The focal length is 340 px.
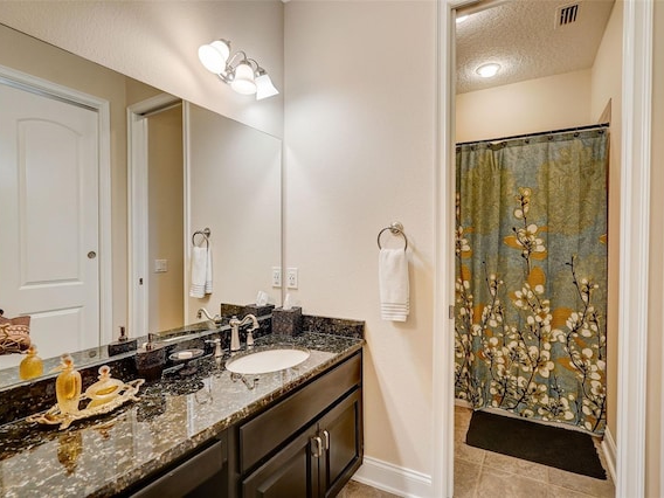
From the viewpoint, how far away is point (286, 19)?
6.50ft

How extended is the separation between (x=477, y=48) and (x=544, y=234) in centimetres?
140

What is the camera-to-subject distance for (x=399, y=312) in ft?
5.19

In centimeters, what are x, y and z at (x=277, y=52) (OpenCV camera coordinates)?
(-31, -112, 194)

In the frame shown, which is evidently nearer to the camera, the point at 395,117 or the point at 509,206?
the point at 395,117

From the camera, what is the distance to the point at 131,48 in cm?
133

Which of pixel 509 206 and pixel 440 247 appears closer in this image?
pixel 440 247

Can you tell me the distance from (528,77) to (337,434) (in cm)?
300

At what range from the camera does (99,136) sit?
1214 mm

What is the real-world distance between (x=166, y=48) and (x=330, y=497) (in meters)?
2.03

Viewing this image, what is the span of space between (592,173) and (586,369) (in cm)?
133

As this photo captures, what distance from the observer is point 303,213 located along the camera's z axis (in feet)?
6.30

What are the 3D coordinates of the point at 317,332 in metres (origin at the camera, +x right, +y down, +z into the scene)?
(-0.08, 0.46, 1.85)

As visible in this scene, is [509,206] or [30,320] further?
[509,206]

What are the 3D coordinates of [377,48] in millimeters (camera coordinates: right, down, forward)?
(230, -1012, 1698)

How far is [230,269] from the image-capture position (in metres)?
1.80

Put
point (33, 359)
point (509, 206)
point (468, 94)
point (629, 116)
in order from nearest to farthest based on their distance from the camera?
1. point (33, 359)
2. point (629, 116)
3. point (509, 206)
4. point (468, 94)

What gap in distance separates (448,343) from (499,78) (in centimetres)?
237

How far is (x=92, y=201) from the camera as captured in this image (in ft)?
3.95

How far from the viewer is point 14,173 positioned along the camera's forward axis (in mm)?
1027

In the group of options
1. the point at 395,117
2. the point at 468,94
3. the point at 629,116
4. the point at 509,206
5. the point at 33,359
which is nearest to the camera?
the point at 33,359

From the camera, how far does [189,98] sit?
5.06ft

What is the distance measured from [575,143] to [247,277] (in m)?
2.32
